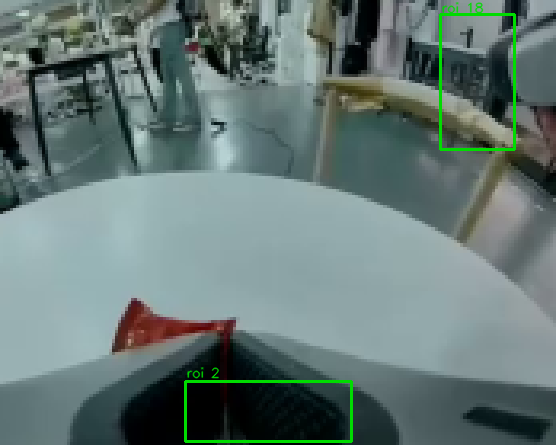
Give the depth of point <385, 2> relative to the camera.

around 2.21 metres

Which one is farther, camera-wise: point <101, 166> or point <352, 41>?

point <352, 41>

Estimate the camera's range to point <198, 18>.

around 1.62 metres

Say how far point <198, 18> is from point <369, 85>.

around 1.79 metres

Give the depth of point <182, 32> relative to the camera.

around 1.66 metres

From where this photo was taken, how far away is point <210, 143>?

around 2.06 metres

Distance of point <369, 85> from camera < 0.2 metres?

nope

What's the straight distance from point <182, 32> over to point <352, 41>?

around 2.31 metres

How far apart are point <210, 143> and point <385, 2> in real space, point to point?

around 2.31 metres

